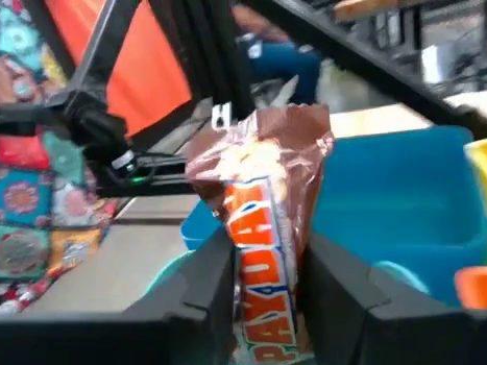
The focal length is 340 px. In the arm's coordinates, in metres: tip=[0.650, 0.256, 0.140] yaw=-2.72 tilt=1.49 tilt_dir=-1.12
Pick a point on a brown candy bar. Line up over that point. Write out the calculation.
Brown candy bar: at (263, 225)
Where the gripper would land: (259, 244)
Error right in the picture ≈ 0.004 m
Error up in the picture ≈ -0.020 m (measured parallel to the ground, though from here the point appears above the landing spot)
Picture right, in the arm's axes = (cos(yaw), sin(yaw)) = (cos(-2.72), sin(-2.72)) = (-0.912, -0.409)
Picture up, in the arm's axes = (-sin(yaw), cos(yaw)) = (0.409, -0.912)
Move = error right × picture right + error up × picture up = 0.004 × (-0.912, -0.409) + (-0.020) × (0.409, -0.912) = (-0.012, 0.017) m
New position = tip + move = (0.650, 0.256) + (-0.012, 0.017) = (0.638, 0.273) m
Length of the move = √((-0.012)² + 0.017²) = 0.021 m
Lined up before moving (within 0.02 m)? 0.021 ≥ 0.02, so no
